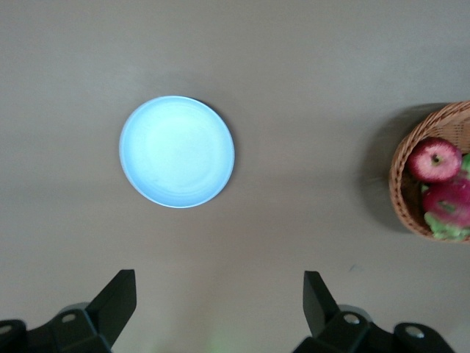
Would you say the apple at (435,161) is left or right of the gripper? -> right
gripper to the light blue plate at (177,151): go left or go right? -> left
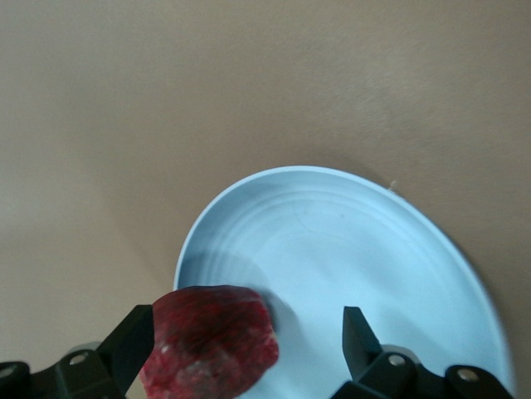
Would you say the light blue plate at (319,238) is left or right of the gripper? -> right
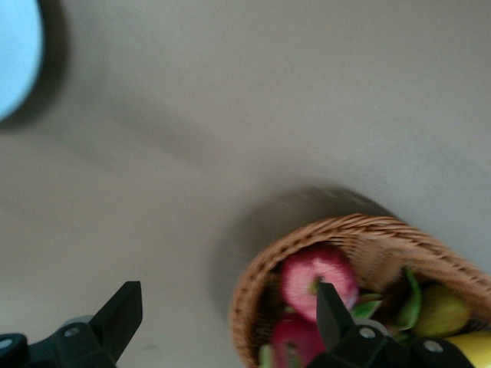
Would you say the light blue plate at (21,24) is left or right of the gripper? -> left
